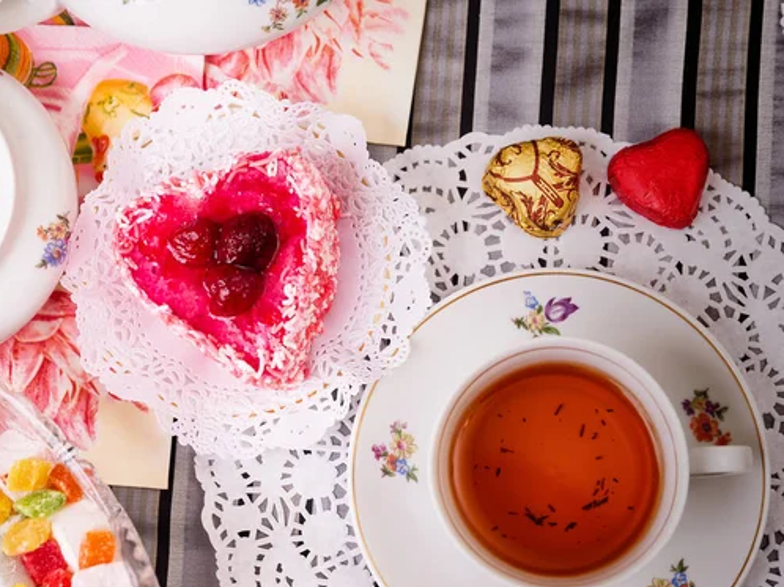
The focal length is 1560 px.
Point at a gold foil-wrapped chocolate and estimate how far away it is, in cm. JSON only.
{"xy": [536, 184], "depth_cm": 55.2}
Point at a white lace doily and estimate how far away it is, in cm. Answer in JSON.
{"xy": [353, 312], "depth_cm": 56.3}
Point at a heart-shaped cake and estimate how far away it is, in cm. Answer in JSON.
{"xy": [238, 260], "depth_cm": 53.9}
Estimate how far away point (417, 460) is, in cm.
55.6
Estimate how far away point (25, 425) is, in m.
0.540
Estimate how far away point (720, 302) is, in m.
0.567
